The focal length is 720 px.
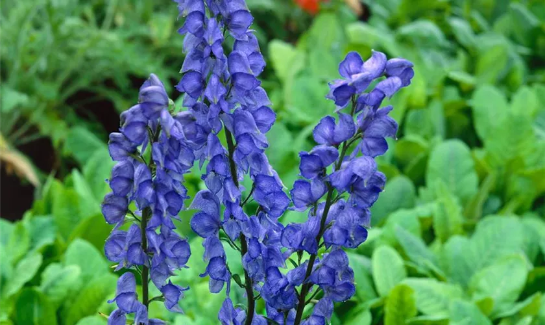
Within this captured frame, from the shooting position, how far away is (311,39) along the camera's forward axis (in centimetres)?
430

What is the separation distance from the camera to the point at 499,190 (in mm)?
2811

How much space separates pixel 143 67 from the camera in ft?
12.7

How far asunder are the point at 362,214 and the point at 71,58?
335 centimetres

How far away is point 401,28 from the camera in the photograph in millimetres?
4008

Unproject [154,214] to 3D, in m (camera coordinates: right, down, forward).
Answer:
(-0.15, 0.07, 0.90)

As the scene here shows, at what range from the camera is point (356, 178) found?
93 centimetres

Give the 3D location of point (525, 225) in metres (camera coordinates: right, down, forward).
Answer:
(0.82, 0.20, 2.33)

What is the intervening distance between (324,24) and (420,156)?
1.81 meters

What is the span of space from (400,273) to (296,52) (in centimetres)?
204

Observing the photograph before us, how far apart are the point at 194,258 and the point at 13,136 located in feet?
7.81

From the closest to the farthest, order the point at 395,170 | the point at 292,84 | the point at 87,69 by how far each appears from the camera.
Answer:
the point at 395,170
the point at 292,84
the point at 87,69

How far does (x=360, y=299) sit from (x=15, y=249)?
100 cm

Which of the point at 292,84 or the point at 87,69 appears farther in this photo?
the point at 87,69

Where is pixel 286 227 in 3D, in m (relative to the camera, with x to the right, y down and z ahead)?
(0.02, 0.09, 1.02)

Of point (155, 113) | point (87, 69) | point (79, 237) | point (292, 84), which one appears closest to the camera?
point (155, 113)

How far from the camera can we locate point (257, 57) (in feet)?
3.25

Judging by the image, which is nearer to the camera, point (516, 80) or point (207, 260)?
point (207, 260)

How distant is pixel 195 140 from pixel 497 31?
3.71 meters

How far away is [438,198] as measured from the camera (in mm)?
2436

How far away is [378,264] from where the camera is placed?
199 cm

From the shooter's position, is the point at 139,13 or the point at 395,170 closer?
the point at 395,170

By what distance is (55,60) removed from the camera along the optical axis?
390 centimetres
